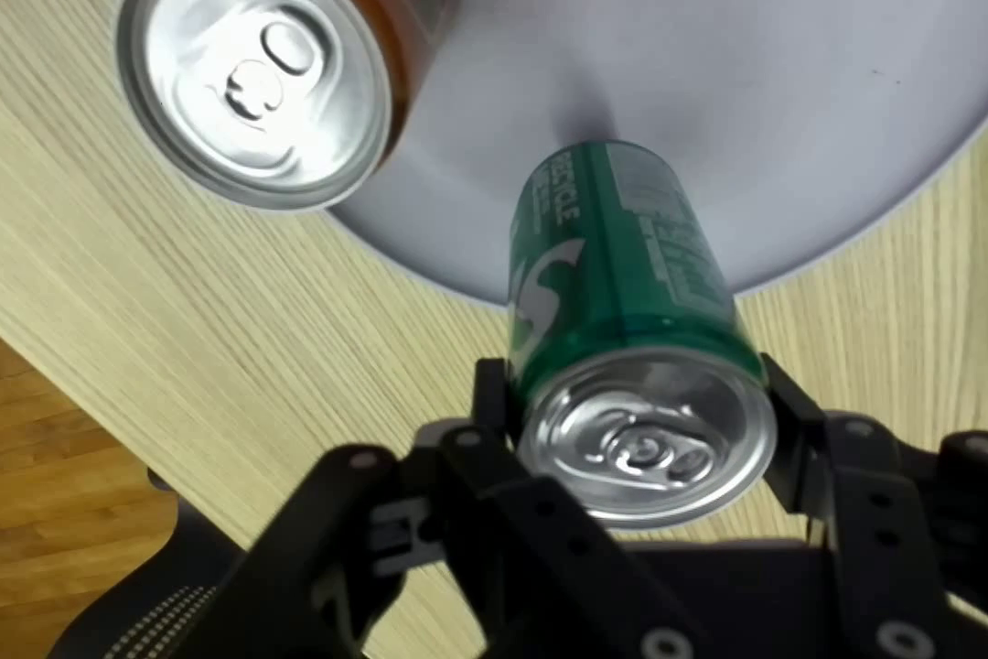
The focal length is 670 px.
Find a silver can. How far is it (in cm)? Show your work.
Position in the image: (268, 83)
Opposite edges: (130, 105), (408, 105)
Size in the image = 408 - 130 = 278 px
Physical size: about 5.5 cm
Depth = focal length * physical size / size in the image = 670 * 5.5 / 278 = 13.3 cm
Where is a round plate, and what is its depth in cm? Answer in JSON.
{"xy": [805, 102], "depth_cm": 23.0}
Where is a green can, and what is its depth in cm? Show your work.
Position in the image: (638, 376)
Opposite edges: (511, 346), (740, 323)
Size in the image = sqrt((740 - 511)^2 + (346 - 323)^2) = 230 px
Physical size: about 5.0 cm
Depth = focal length * physical size / size in the image = 670 * 5.0 / 230 = 14.6 cm
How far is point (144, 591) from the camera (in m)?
0.732
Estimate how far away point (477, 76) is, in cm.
22.8
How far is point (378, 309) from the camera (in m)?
0.295
